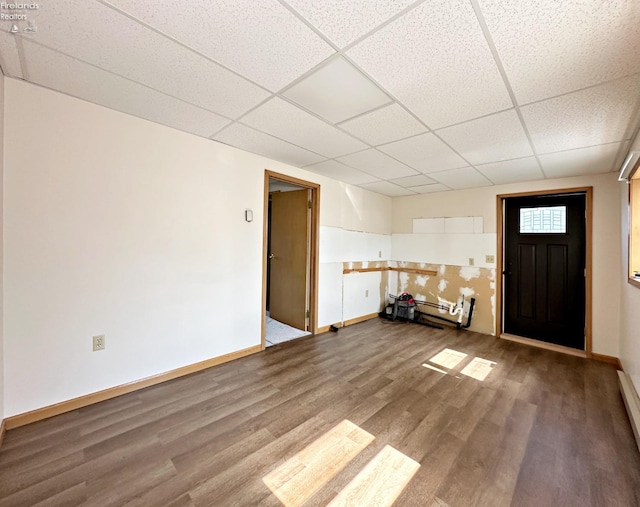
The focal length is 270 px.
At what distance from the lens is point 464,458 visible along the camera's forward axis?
1689 mm

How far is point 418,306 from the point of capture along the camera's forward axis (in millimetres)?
4961

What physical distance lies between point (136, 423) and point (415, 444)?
1944 millimetres

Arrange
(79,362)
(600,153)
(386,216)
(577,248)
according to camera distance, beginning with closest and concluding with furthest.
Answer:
(79,362), (600,153), (577,248), (386,216)

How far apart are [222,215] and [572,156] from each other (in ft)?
12.2

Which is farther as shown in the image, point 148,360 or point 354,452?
point 148,360

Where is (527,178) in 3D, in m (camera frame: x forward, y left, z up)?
(3.75, -2.83, 1.02)

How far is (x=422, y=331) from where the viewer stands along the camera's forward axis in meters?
4.24

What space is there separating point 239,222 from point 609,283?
4.45 meters

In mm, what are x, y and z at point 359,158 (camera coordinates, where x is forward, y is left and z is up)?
(3209, -462, 1111)

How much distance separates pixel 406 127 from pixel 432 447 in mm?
2412

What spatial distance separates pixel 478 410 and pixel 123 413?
9.03ft

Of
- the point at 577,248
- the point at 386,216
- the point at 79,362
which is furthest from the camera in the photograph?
the point at 386,216

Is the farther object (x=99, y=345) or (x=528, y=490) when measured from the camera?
(x=99, y=345)

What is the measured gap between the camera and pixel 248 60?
5.19ft

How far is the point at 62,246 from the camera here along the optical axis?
2.02m

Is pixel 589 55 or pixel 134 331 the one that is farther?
pixel 134 331

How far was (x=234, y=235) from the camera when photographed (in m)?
3.04

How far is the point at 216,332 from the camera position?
292 cm

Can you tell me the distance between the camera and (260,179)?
3.26 metres

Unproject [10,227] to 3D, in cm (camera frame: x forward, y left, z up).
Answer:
(183, 206, 17)

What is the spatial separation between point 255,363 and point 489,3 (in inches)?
127

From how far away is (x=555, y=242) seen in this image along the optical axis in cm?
378
